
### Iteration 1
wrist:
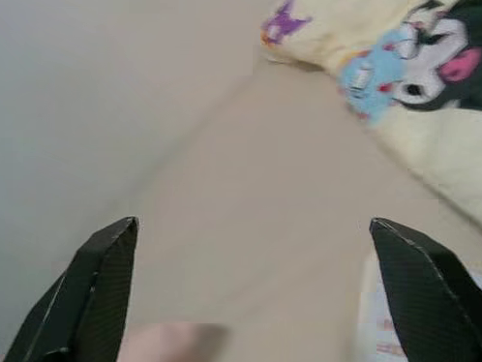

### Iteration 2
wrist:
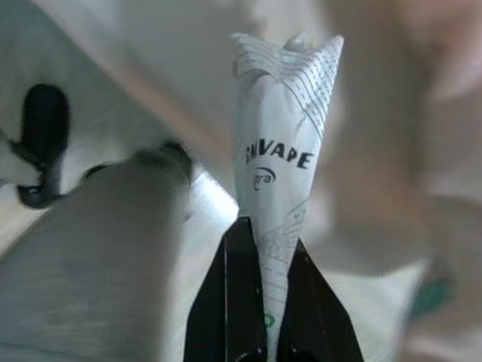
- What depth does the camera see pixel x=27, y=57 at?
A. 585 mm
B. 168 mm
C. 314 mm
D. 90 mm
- A
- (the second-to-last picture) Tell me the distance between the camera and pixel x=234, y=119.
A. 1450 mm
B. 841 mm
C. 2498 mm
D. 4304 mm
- B
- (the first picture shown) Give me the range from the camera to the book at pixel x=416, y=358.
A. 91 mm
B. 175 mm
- A
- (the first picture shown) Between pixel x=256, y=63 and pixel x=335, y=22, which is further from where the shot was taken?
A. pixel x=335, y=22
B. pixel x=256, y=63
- B
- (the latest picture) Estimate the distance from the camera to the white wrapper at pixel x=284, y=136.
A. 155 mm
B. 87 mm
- B
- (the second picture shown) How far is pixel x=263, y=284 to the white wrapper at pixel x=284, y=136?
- 32 mm
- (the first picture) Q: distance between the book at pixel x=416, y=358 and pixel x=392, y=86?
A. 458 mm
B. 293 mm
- A
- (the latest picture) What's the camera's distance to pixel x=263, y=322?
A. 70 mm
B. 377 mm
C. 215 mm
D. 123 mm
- A
